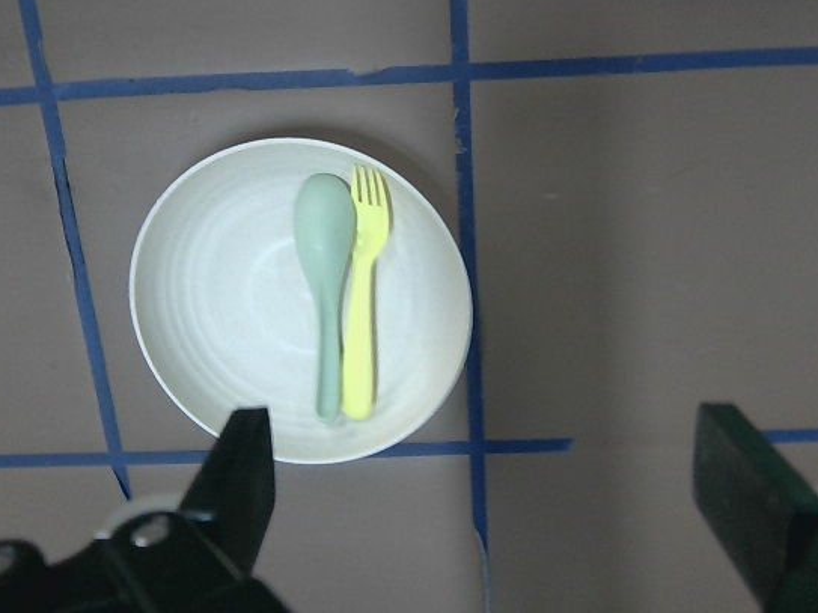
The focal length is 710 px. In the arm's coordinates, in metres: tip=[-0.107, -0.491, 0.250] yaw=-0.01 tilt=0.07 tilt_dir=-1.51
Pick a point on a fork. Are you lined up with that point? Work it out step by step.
Fork: pixel (369, 195)
Going straight down, the gripper lands at: (457, 190)
Error right in the picture ≈ -0.052 m
Error up in the picture ≈ 0.000 m
Picture right, in the arm's axes = (cos(yaw), sin(yaw)) = (cos(-0.01), sin(-0.01)) = (1.000, -0.010)
Picture up, in the arm's axes = (-sin(yaw), cos(yaw)) = (0.010, 1.000)
Move = error right × picture right + error up × picture up = -0.052 × (1.000, -0.010) + 0.000 × (0.010, 1.000) = (-0.052, 0.001) m
Target = tip + move = (-0.107, -0.491) + (-0.052, 0.001) = (-0.159, -0.490) m
Distance to move = √((-0.052)² + 0.001²) = 0.052 m
Lined up (within 0.02 m)? 0.052 ≥ 0.02, so no
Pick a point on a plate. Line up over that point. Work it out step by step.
Plate: pixel (223, 312)
Going straight down, the gripper lands at: (457, 190)
Error right in the picture ≈ -0.147 m
Error up in the picture ≈ -0.074 m
Picture right, in the arm's axes = (cos(yaw), sin(yaw)) = (cos(-0.01), sin(-0.01)) = (1.000, -0.010)
Picture up, in the arm's axes = (-sin(yaw), cos(yaw)) = (0.010, 1.000)
Move = error right × picture right + error up × picture up = -0.147 × (1.000, -0.010) + (-0.074) × (0.010, 1.000) = (-0.148, -0.073) m
Target = tip + move = (-0.107, -0.491) + (-0.148, -0.073) = (-0.255, -0.564) m
Distance to move = √((-0.148)² + (-0.073)²) = 0.165 m
Lined up before the move (within 0.02 m)? 0.165 ≥ 0.02, so no
